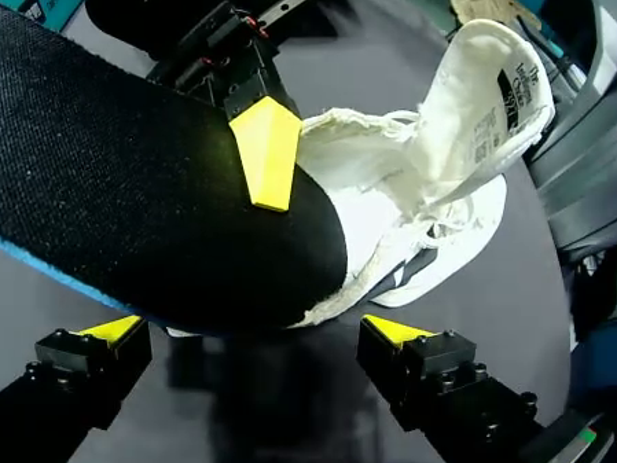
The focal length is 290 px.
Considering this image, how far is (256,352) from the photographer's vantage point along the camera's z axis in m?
0.177

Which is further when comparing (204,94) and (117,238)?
(204,94)

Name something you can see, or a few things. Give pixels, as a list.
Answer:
- tongue [499,78]

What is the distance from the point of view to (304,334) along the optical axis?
187 millimetres

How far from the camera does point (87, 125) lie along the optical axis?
5.2 cm

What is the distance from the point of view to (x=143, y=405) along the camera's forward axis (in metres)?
0.147

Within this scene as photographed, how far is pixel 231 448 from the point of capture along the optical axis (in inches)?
5.94

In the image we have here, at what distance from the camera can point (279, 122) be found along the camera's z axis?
0.100 metres

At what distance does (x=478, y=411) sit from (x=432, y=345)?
1.05 inches

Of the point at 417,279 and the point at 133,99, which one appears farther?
the point at 417,279

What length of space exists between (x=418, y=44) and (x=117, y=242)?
17.54 inches

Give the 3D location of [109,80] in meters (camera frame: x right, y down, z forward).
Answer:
(-0.054, -0.042, 0.058)

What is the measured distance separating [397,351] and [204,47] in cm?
15.8

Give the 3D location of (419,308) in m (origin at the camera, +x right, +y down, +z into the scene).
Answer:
(0.088, 0.060, 0.210)

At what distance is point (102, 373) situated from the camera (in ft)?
0.186

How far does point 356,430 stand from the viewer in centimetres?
17.1

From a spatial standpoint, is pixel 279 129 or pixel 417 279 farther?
pixel 417 279

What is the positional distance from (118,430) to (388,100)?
1.240 feet
